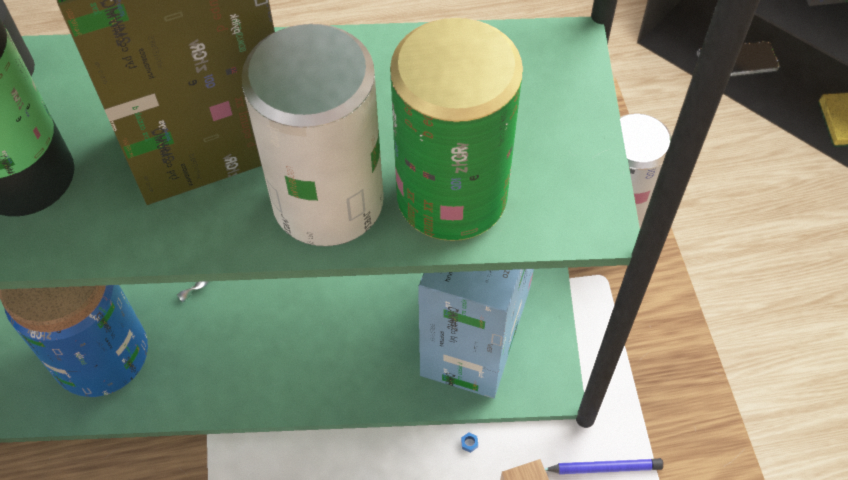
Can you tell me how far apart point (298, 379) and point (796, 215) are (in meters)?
1.30

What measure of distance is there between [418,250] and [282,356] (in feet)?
0.91

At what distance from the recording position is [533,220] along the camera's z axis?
0.60m

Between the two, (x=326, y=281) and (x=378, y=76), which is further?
(x=326, y=281)

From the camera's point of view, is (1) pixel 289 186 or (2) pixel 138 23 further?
(1) pixel 289 186

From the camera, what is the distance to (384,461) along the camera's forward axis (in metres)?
0.79

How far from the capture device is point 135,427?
0.80m

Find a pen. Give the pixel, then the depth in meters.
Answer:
(607, 466), 0.779 meters

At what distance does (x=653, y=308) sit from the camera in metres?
0.86

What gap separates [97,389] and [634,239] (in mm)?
444

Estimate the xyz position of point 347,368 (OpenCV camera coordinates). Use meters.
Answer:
(-0.062, 0.104, 0.822)

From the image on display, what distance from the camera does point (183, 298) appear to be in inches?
33.44

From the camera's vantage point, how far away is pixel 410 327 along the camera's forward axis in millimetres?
840

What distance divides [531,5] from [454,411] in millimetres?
1466

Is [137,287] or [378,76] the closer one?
[378,76]

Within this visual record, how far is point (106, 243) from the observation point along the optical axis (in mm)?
592

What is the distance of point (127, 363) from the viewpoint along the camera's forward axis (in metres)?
0.79

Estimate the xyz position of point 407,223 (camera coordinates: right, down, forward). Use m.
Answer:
(-0.010, -0.010, 0.598)
